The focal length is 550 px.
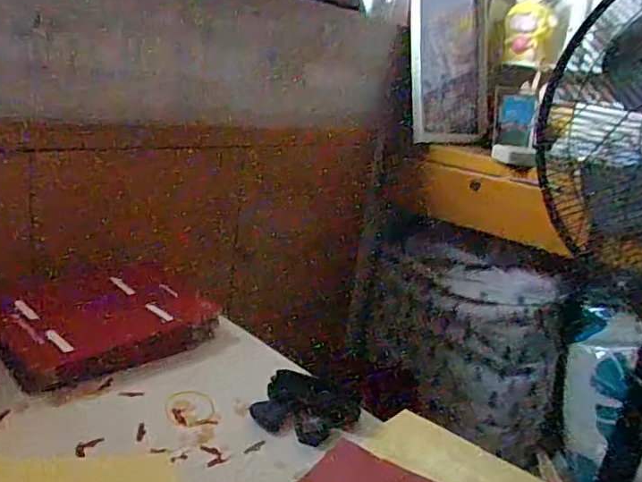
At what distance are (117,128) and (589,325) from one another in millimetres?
942

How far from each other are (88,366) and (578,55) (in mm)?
734

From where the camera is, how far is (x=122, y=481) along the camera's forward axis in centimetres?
48.0

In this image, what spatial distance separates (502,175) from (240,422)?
81.3 centimetres

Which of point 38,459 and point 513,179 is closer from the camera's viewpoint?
point 38,459

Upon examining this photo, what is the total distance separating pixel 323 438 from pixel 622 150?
53.4 cm

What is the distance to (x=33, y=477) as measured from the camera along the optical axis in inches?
18.21

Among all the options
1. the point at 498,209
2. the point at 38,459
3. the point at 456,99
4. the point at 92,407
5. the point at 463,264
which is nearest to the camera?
the point at 38,459

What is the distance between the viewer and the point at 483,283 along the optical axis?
1275 mm

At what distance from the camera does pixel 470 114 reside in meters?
1.48

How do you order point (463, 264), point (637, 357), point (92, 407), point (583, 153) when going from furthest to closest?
point (463, 264), point (637, 357), point (583, 153), point (92, 407)

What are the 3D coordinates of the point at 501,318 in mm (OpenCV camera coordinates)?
(389, 168, 1208)

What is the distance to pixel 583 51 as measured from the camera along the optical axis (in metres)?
0.73

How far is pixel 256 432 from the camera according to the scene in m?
0.58

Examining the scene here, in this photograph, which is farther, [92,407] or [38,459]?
[92,407]

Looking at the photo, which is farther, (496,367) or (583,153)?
(496,367)

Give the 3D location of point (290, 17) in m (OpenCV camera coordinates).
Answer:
(-0.063, -0.453, 1.103)

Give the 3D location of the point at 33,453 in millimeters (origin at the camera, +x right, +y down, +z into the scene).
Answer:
(-266, 197, 494)

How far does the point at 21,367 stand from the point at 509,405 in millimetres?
1048

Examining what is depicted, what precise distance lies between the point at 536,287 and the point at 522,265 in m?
0.06

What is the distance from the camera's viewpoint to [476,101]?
1.46 m

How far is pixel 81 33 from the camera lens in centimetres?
75.6

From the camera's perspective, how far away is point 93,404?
58.4cm
